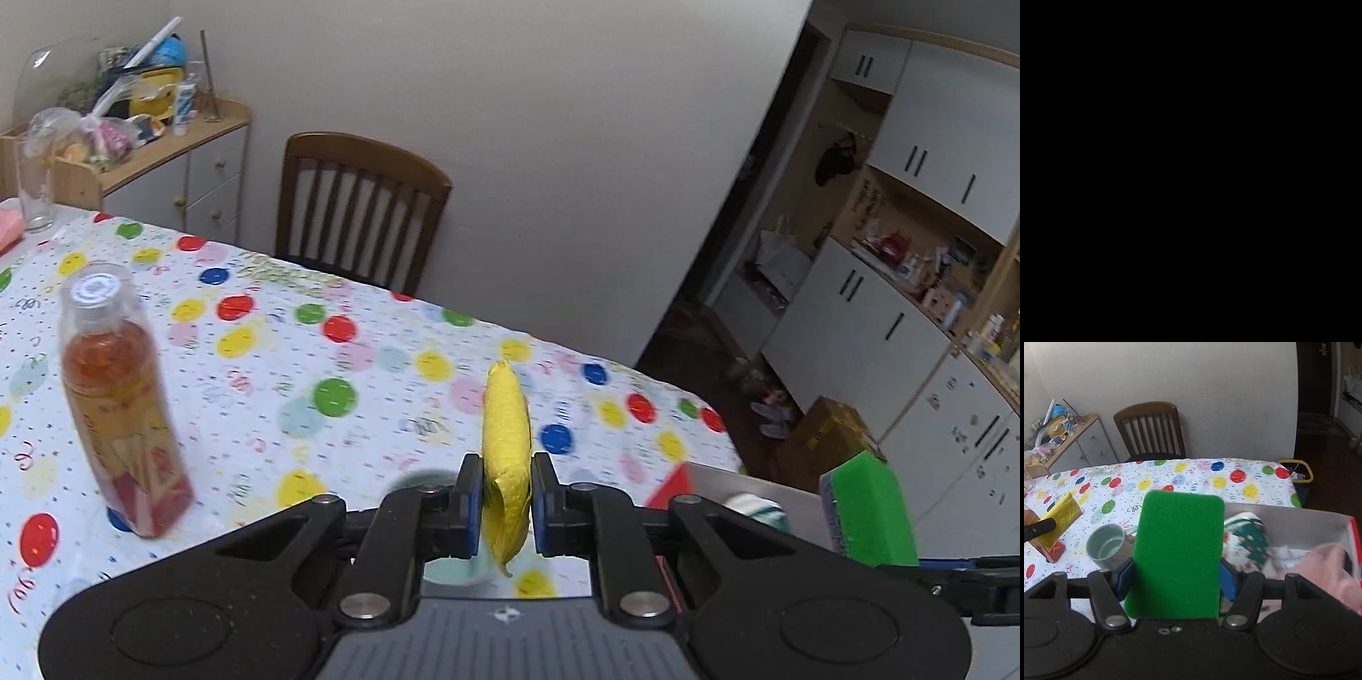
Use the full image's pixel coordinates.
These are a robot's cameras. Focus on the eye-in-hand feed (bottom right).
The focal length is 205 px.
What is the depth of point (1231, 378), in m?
0.925
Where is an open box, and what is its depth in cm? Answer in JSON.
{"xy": [1343, 523], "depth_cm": 26.0}
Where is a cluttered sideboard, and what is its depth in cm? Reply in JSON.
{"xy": [1072, 437], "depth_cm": 105.0}
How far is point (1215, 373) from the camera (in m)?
0.920
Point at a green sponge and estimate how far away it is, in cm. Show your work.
Location: (1178, 558)
Edge pixels: (1133, 553), (1220, 560)
Span in the image = sqrt((1220 - 1133)^2 + (560 - 553)^2) = 87 px
Actual span: about 5.8 cm
Distance from the camera = focal length * actual span / span in the image = 205 * 5.8 / 87 = 13.7 cm
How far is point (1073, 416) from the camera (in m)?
1.100
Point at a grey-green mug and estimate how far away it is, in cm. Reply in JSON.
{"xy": [1106, 546], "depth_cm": 42.5}
